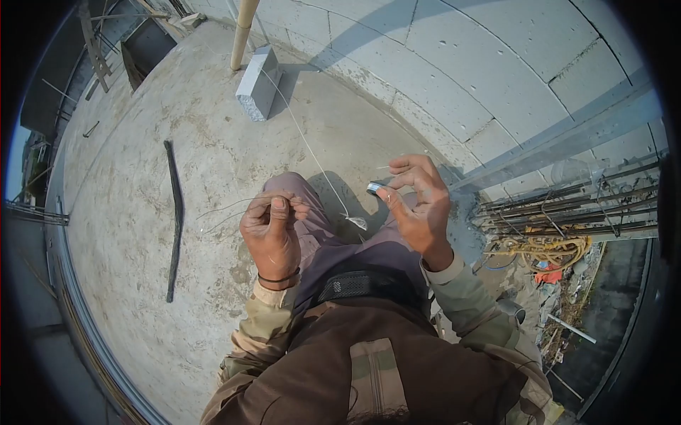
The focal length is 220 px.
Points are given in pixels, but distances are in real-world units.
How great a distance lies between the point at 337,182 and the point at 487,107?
0.595 metres

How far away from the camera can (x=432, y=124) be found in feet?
2.248

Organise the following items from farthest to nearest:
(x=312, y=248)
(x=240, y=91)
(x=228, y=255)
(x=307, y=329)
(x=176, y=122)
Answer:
1. (x=176, y=122)
2. (x=228, y=255)
3. (x=240, y=91)
4. (x=312, y=248)
5. (x=307, y=329)

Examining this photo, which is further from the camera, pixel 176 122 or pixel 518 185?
pixel 176 122

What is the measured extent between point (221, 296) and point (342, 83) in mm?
1109

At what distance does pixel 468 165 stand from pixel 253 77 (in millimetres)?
895

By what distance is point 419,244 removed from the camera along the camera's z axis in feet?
0.905

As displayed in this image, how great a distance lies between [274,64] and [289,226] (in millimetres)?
852

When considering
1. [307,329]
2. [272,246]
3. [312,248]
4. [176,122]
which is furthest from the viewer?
[176,122]

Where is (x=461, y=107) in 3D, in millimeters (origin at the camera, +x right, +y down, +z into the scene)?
(340, -295, 508)

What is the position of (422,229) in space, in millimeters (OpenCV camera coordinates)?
(102, 25, 264)

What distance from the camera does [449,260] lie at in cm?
29.3

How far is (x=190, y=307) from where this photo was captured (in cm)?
79.5

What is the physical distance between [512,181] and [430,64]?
1.475ft

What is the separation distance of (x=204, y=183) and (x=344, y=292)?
833 mm

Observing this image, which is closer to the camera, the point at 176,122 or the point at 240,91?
the point at 240,91

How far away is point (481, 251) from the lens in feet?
2.683

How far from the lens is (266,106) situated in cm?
83.4

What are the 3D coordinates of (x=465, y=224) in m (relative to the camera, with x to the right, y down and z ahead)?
(0.518, 0.063, 0.818)

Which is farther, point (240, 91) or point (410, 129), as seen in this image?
point (410, 129)

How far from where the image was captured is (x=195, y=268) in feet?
2.685

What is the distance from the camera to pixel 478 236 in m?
0.811

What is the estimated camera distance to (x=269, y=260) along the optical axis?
0.878 feet
